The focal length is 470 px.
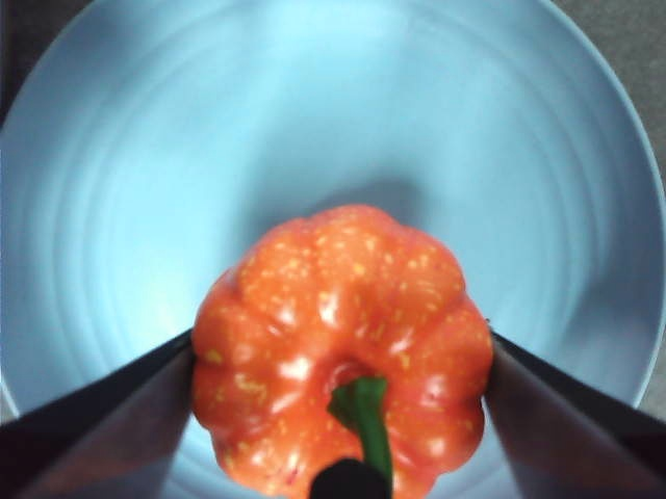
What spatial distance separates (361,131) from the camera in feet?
0.518

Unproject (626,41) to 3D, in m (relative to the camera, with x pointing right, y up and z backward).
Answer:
(0.097, 0.070, -0.159)

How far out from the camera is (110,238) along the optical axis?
0.158 m

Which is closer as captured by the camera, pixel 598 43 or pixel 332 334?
pixel 332 334

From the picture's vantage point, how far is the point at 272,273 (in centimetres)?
10.6

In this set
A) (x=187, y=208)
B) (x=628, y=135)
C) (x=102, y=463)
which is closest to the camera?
(x=102, y=463)

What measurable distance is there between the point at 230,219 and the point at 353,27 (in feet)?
0.244

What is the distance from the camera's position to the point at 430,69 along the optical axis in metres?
0.154

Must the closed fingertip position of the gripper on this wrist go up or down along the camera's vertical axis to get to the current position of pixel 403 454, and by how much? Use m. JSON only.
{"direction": "down", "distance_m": 0.020}

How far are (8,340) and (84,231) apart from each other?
39 millimetres

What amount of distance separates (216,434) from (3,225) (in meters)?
0.094

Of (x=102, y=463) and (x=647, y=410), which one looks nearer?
(x=102, y=463)

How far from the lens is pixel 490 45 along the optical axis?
14.6 centimetres

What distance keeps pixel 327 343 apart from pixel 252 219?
71mm

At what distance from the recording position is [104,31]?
5.32 inches

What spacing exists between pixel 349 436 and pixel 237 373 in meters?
0.028

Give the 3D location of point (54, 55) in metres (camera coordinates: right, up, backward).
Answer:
(-0.080, 0.054, -0.132)

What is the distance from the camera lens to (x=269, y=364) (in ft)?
0.330

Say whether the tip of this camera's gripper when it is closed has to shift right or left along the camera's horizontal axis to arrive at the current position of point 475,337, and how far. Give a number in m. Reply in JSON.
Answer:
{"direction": "right", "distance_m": 0.031}

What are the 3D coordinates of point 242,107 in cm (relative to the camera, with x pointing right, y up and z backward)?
(-3.3, 4.7, -15.6)

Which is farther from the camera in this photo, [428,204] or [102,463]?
[428,204]

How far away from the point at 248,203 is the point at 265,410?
3.11 inches

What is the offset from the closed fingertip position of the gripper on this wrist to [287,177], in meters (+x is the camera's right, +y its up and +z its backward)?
(-0.018, 0.050, -0.025)

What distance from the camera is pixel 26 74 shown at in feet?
0.481

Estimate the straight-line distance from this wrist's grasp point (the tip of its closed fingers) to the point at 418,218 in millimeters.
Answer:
52

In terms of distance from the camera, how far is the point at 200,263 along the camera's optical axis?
16.1 cm

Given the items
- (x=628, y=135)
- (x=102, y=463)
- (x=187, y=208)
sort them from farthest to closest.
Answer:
(x=187, y=208) > (x=628, y=135) > (x=102, y=463)
